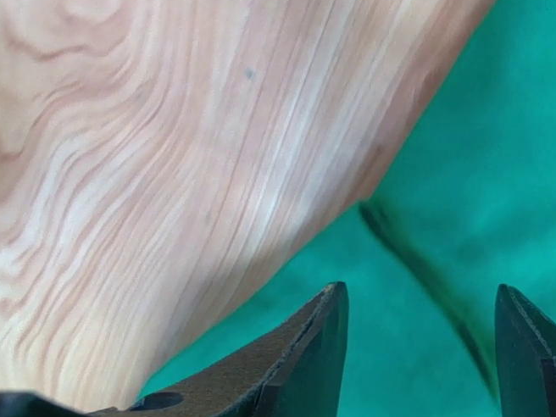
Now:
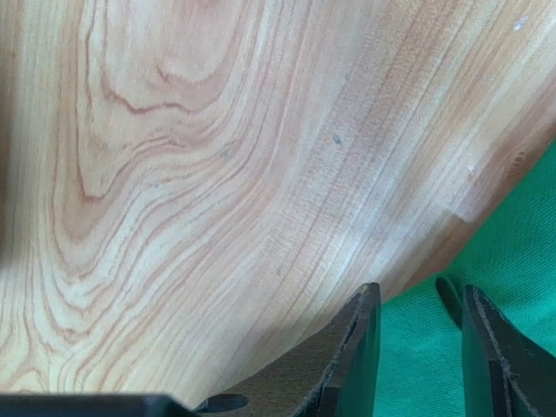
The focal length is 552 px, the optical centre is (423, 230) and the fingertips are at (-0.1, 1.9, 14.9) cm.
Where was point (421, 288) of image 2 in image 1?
[346, 215]
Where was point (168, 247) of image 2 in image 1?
[94, 202]
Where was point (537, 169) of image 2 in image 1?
[446, 85]
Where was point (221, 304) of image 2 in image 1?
[155, 259]
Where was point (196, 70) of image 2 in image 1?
[99, 9]
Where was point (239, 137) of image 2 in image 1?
[151, 78]
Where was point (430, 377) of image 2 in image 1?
[362, 307]
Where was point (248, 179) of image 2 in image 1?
[166, 122]
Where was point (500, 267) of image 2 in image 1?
[421, 189]
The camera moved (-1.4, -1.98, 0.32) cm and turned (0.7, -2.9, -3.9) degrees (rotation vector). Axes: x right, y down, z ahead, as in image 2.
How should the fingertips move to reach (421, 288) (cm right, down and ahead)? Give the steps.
Match in image 1: (346, 215)
Lens distortion: small
Without the rotation = (346, 215) rotated by (-0.7, 2.9, 3.9) degrees = (375, 218)
Shift in y = 218 - 288 = -70 px
Pixels from centre = 218 - 230 = -12 px
Depth = (focal length · move down - pixels from centre · move ahead) / shift = (552 · (-1.98) - (-12) · 0.32) / (-70) = (-1092.96 - (-3.84)) / (-70) = -1089.12 / (-70) = 15.6 cm
Right of the camera = (x - centre x) · depth / focal length = (421 - 423) · 15.6 / 552 = -0.1 cm
Down from the camera = (y - centre y) · depth / focal length = (288 - 230) · 15.6 / 552 = 1.6 cm
From the fingertips = (right, down, depth) - fingertips = (-0.1, 1.6, 15.6) - (-0.1, 1.9, 14.9) = (0.0, -0.3, 0.7) cm
If I closed now, would that point be between the fingertips? maybe
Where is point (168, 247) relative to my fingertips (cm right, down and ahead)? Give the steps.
Match in image 1: (94, 202)
Lens distortion: small
Without the rotation = (94, 202) rotated by (-0.7, 2.9, 3.9) degrees = (133, 189)
Shift in y = 189 - 247 = -58 px
Pixels from centre = 189 - 230 = -41 px
Depth = (focal length · move down - pixels from centre · move ahead) / shift = (552 · (-1.98) - (-41) · 0.32) / (-58) = (-1092.96 - (-13.12)) / (-58) = -1079.84 / (-58) = 18.6 cm
Right of the camera = (x - centre x) · depth / focal length = (168 - 423) · 18.6 / 552 = -8.6 cm
Down from the camera = (y - centre y) · depth / focal length = (247 - 230) · 18.6 / 552 = 0.6 cm
From the fingertips = (right, down, depth) - fingertips = (-8.6, 0.6, 18.6) - (-0.1, 1.9, 14.9) = (-8.5, -1.3, 3.7) cm
If I closed now, would that point be between the fingertips? no
